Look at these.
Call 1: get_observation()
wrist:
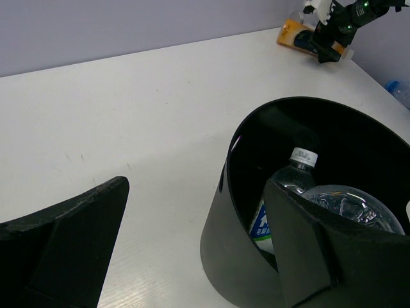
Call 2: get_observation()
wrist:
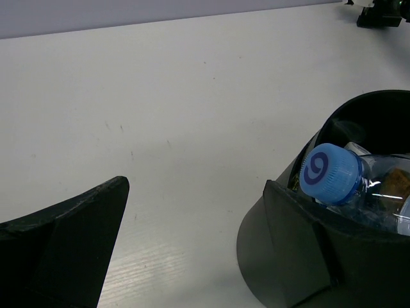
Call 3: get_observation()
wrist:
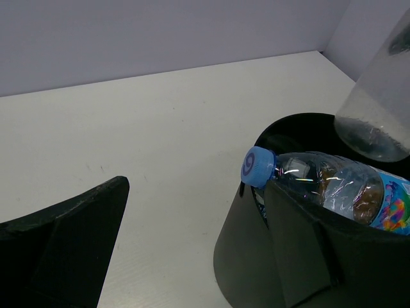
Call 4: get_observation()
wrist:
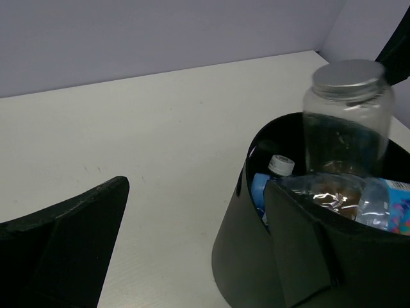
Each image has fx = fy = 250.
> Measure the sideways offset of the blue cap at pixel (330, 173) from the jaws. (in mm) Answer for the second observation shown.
right 69 millimeters
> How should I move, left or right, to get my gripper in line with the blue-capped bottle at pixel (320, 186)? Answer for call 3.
right
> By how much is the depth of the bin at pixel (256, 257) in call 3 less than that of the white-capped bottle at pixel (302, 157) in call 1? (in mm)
68 millimeters
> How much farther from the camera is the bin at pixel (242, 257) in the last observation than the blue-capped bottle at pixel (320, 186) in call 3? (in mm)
62 millimeters
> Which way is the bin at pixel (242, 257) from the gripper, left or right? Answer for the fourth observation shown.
right
